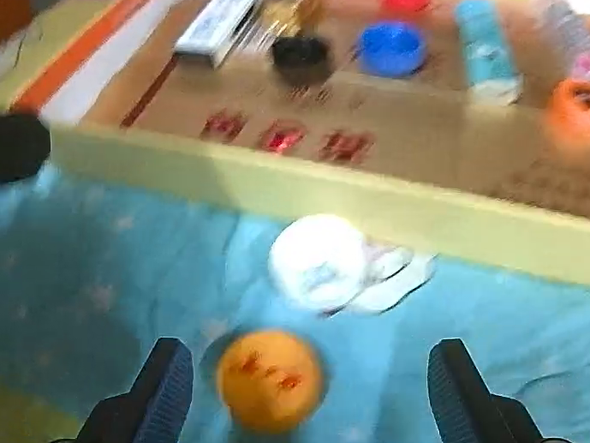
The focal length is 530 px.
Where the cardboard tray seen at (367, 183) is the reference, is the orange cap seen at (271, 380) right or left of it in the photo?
left
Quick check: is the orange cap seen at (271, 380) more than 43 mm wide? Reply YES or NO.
NO
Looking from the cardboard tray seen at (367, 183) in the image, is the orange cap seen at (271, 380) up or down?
down
